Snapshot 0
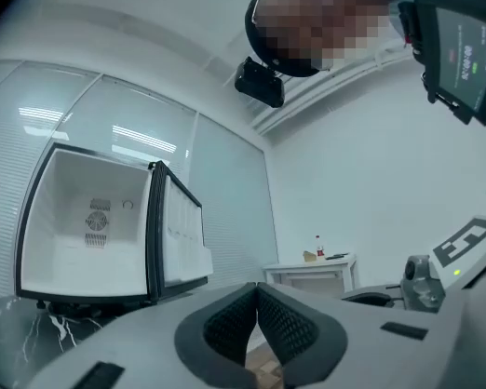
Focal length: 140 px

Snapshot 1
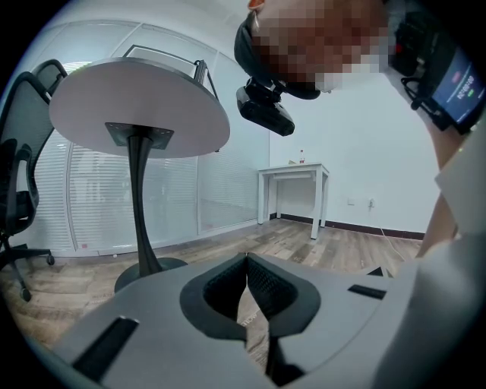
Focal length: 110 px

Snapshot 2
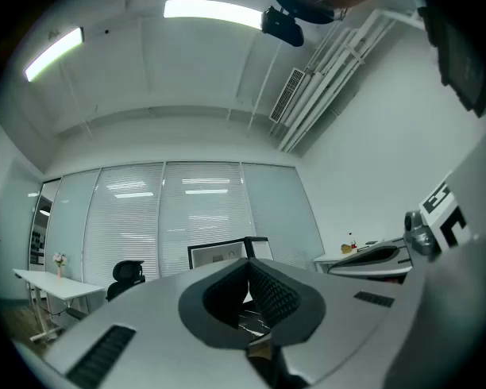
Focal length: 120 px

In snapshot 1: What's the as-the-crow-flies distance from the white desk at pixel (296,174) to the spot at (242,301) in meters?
1.17m
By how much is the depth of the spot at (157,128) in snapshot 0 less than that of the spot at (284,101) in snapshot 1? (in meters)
0.49m
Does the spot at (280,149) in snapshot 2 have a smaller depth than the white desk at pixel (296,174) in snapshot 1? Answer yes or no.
no
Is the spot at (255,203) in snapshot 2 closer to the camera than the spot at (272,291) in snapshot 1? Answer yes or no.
no
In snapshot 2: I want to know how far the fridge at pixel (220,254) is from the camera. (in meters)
0.96m
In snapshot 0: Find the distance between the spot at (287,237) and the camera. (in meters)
1.56m
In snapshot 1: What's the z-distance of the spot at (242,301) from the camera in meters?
0.38m
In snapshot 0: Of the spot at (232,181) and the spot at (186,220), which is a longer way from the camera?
the spot at (232,181)
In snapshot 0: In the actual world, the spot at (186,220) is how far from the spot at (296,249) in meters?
1.29m
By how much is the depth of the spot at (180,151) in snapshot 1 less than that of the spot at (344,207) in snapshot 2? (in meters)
0.77m
